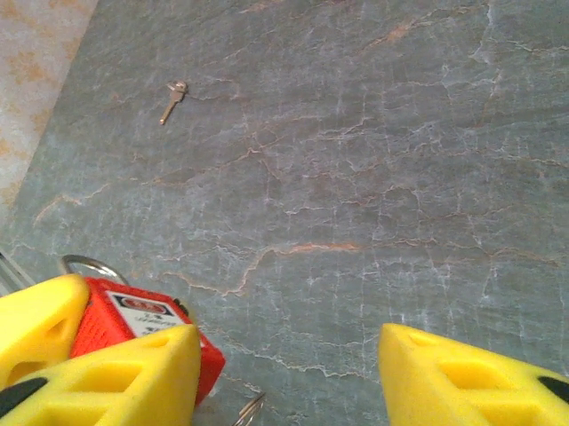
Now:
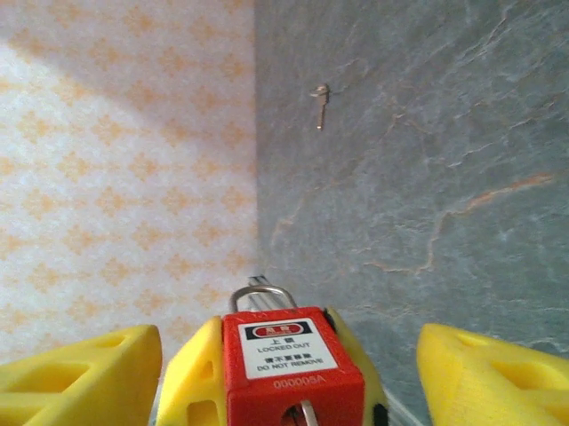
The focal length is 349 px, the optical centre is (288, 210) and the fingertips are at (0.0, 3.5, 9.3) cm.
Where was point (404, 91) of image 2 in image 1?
[267, 133]
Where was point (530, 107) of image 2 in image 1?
[358, 194]
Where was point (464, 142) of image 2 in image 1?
[304, 198]
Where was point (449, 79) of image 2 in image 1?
[308, 144]
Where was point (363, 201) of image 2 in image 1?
[187, 212]
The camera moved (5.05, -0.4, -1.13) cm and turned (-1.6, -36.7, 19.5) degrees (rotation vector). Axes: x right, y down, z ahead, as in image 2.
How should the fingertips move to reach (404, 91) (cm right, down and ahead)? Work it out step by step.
Match in image 1: (267, 133)
Lens distortion: small
Without the rotation = (267, 133) rotated by (1.6, 36.7, -19.5) degrees = (478, 80)
Shift in x = 478 - 404 = 74 px
Pixels from centre = 478 - 288 = 190 px
Depth = (focal length · move right - pixels from centre · move ahead) / shift = (349 · 5.05 - 190 · (-1.13)) / 74 = (1762.45 - (-214.7)) / 74 = 1977.15 / 74 = 26.7 cm
Right of the camera ≈ 9.1 cm
Down from the camera ≈ -9.2 cm
From the fingertips = (right, down, depth) - fingertips = (9.1, -9.2, 26.7) - (0.0, 3.5, 9.3) = (9.1, -12.7, 17.4) cm
Between the fingers? no
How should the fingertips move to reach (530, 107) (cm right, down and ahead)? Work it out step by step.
Match in image 1: (358, 194)
Lens distortion: small
Without the rotation = (358, 194) rotated by (1.6, 36.7, -19.5) degrees = (651, 91)
Shift in x = 651 - 530 = 121 px
Pixels from centre = 651 - 288 = 363 px
Depth = (focal length · move right - pixels from centre · move ahead) / shift = (349 · 5.05 - 363 · (-1.13)) / 121 = (1762.45 - (-410.19)) / 121 = 2172.64 / 121 = 18.0 cm
Right of the camera ≈ 12.7 cm
Down from the camera ≈ -5.3 cm
From the fingertips = (right, down, depth) - fingertips = (12.7, -5.3, 18.0) - (0.0, 3.5, 9.3) = (12.7, -8.8, 8.7) cm
Between the fingers? no
